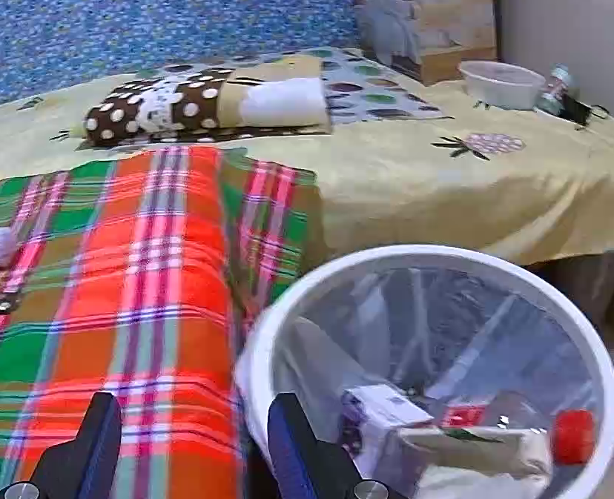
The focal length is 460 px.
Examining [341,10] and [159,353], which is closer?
[159,353]

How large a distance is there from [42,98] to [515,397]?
1.54m

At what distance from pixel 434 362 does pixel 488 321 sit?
69 millimetres

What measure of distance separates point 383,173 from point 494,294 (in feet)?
1.21

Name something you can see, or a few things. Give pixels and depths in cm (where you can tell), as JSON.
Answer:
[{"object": "white bin", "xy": [423, 253], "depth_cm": 36.4}, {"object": "purple-and-white carton", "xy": [383, 407], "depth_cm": 26.4}, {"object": "red cap", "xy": [574, 437]}, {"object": "plaid blanket", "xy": [127, 322], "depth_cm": 29.2}]

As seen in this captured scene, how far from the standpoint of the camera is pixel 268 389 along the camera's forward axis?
0.25 meters

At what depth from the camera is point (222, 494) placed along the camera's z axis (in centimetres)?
20.0

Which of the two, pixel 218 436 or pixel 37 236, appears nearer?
pixel 218 436

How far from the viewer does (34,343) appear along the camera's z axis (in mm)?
273

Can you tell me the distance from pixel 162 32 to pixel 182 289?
4.351ft

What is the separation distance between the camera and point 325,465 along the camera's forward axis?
8.9cm

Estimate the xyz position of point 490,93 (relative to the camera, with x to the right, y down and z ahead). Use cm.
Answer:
(46.9, -38.1, 102.3)

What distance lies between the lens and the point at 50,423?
0.22 m

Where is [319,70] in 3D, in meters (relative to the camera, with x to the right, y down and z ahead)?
(0.040, -0.363, 0.893)

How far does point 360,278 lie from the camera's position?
14.09 inches

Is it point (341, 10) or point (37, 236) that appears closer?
point (37, 236)

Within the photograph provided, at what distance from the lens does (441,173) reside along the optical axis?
69.0cm

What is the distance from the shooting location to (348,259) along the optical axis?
0.35 m
